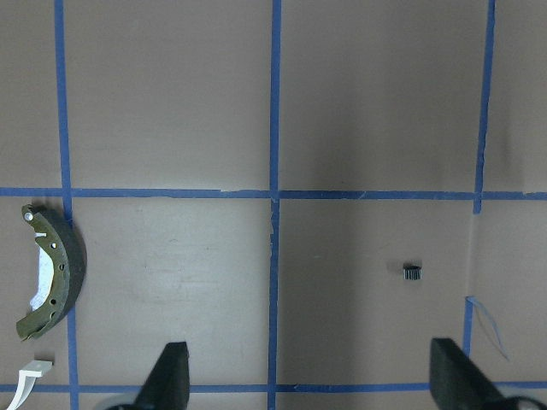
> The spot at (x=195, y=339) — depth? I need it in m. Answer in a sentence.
The spot at (x=195, y=339) sits 0.481 m from the camera.
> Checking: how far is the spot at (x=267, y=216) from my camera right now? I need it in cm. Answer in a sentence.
The camera is separated from the spot at (x=267, y=216) by 46.6 cm.
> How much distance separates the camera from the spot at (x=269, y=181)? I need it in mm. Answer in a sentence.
From the viewpoint of this photo, the spot at (x=269, y=181) is 462 mm away.
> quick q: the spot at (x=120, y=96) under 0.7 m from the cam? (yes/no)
yes
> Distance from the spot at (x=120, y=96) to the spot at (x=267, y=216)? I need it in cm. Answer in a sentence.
Measured point to point, the spot at (x=267, y=216) and the spot at (x=120, y=96) are 21.3 cm apart.
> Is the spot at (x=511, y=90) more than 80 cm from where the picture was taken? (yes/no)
no
